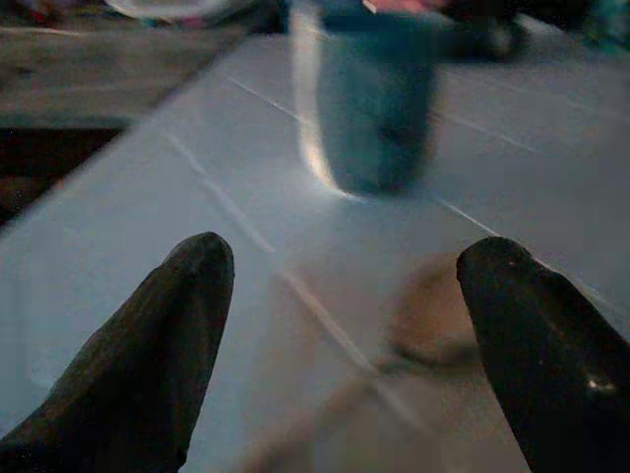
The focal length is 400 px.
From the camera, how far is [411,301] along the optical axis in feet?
0.546

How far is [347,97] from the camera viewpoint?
0.196 m

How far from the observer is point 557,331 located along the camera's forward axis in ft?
0.215

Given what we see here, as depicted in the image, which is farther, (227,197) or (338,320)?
(227,197)

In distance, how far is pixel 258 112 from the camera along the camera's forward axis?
1.130 feet

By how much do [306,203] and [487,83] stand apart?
10.46 inches

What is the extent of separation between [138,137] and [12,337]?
204mm

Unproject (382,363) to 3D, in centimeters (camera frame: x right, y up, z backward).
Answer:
(2.4, -4.8, -14.4)

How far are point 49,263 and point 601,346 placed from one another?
8.78 inches

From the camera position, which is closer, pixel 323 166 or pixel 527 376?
pixel 527 376

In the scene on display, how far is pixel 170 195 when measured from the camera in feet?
0.797

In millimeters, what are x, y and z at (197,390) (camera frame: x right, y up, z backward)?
(-23, -31, -76)

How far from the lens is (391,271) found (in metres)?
0.183

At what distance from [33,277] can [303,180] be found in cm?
15.0

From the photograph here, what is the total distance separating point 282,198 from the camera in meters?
0.234

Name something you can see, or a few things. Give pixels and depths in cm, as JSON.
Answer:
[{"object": "blue cup", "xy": [369, 100], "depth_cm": 19.1}]

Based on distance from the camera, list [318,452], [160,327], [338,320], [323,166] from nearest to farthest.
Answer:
[160,327]
[318,452]
[338,320]
[323,166]

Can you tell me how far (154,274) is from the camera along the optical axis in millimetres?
77
